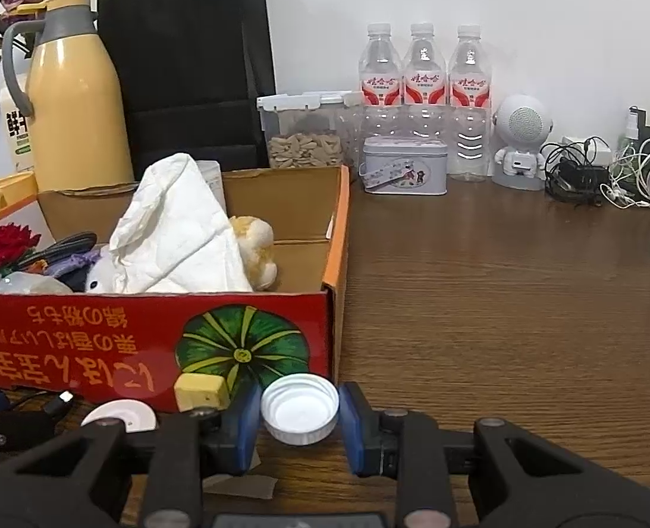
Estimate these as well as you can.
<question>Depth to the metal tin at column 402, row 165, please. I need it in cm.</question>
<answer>53</answer>
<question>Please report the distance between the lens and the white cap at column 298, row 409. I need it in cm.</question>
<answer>13</answer>
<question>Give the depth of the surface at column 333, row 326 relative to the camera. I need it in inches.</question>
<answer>7</answer>
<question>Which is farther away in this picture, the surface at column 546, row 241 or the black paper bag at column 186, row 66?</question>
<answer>black paper bag at column 186, row 66</answer>
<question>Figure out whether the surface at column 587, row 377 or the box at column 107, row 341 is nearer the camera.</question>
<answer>box at column 107, row 341</answer>
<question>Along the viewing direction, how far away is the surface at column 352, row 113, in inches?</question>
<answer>21</answer>
